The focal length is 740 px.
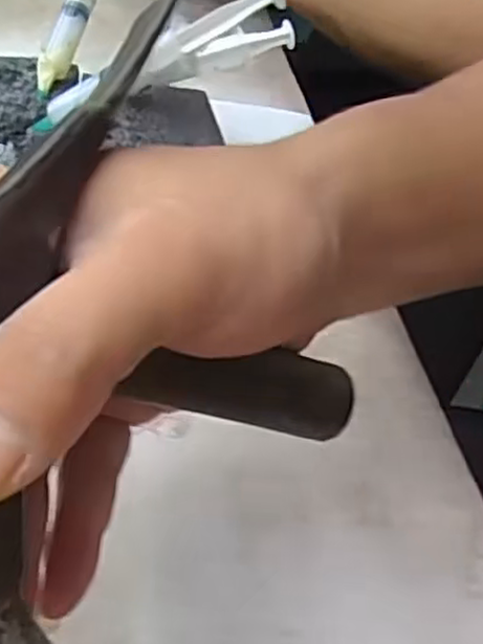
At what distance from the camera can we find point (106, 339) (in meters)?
0.139

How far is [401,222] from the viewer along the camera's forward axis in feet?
0.735

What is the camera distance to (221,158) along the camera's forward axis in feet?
0.604

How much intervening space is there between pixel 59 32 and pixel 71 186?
26.6 centimetres

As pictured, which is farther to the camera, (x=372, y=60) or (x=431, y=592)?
(x=372, y=60)

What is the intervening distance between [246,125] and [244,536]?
0.308 metres

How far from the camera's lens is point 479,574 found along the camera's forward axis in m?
0.272

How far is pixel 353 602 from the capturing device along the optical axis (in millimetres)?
255

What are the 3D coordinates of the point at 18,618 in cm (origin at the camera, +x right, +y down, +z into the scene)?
(-4.7, 6.1, 15.9)

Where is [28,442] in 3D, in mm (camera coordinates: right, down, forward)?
(-39, 22, 137)

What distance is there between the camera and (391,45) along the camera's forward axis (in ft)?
1.981

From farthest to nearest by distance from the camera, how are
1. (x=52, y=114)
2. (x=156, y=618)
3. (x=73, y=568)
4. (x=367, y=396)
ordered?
(x=52, y=114)
(x=367, y=396)
(x=156, y=618)
(x=73, y=568)

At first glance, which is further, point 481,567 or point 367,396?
point 367,396

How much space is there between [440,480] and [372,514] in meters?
0.034

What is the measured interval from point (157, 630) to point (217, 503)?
0.152 feet

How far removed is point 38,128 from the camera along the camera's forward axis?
14.09 inches

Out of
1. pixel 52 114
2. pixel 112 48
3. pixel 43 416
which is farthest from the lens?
pixel 112 48

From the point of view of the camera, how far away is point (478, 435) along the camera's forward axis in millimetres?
462

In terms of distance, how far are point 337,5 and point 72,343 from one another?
1.650 feet

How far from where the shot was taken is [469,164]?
0.246 metres

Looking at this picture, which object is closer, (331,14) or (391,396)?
(391,396)

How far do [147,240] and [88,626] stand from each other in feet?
0.456

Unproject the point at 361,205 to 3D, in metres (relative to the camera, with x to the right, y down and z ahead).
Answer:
(0.033, -0.033, 0.205)
